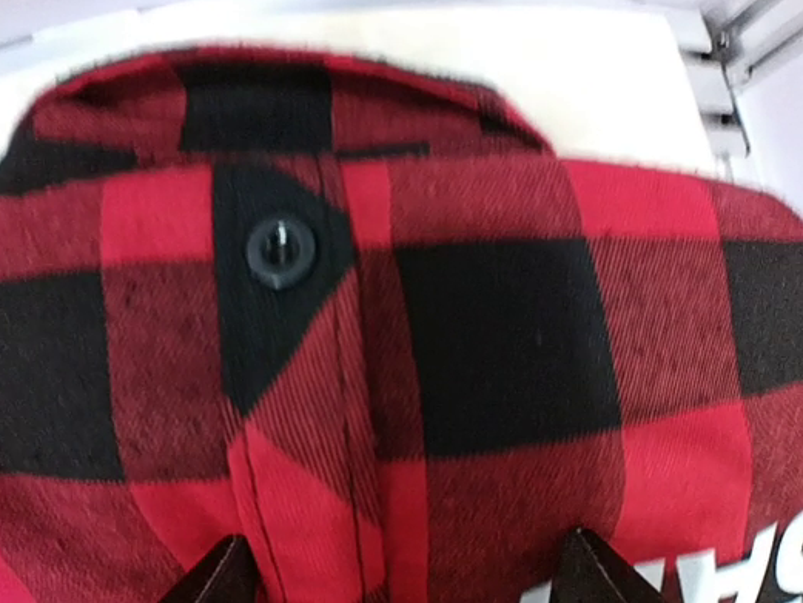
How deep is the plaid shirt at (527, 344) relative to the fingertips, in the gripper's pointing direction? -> 0.7 inches
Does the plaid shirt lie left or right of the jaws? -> right
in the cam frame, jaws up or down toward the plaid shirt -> up
